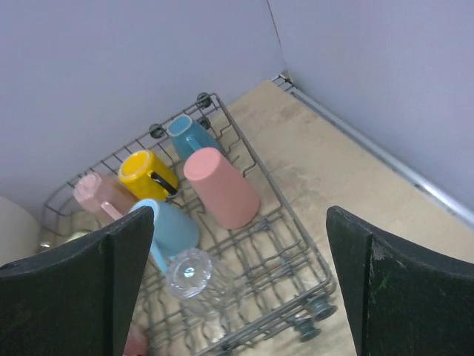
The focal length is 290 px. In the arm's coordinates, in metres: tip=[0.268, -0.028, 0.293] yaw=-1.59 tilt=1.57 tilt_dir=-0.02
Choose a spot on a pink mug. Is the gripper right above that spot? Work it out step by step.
Pink mug: pixel (226, 193)
Where the gripper would land: (312, 311)
Gap right in the image ≈ -0.101 m
Gap up in the image ≈ 0.176 m
Image right, in the arm's axes = (cos(yaw), sin(yaw)) = (cos(-1.59), sin(-1.59)) = (-0.019, -1.000)
Image up, in the arm's axes = (-sin(yaw), cos(yaw)) = (1.000, -0.019)
Move = gap right × image right + gap up × image up = -0.101 × (-0.019, -1.000) + 0.176 × (1.000, -0.019) = (0.178, 0.098) m
Goal = tip + move = (0.268, -0.028) + (0.178, 0.098) = (0.446, 0.070) m
Length of the move = √(0.178² + 0.098²) = 0.203 m
Lined up (within 0.02 m)? 0.203 ≥ 0.02, so no
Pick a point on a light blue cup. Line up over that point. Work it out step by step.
Light blue cup: pixel (189, 137)
Where the gripper would land: (312, 311)
Gap right in the image ≈ -0.172 m
Gap up in the image ≈ 0.312 m
Image right, in the arm's axes = (cos(yaw), sin(yaw)) = (cos(-1.59), sin(-1.59)) = (-0.019, -1.000)
Image up, in the arm's axes = (-sin(yaw), cos(yaw)) = (1.000, -0.019)
Move = gap right × image right + gap up × image up = -0.172 × (-0.019, -1.000) + 0.312 × (1.000, -0.019) = (0.315, 0.166) m
Goal = tip + move = (0.268, -0.028) + (0.315, 0.166) = (0.583, 0.138) m
Length of the move = √(0.315² + 0.166²) = 0.356 m
Lined up before moving (within 0.02 m)? 0.356 ≥ 0.02, so no
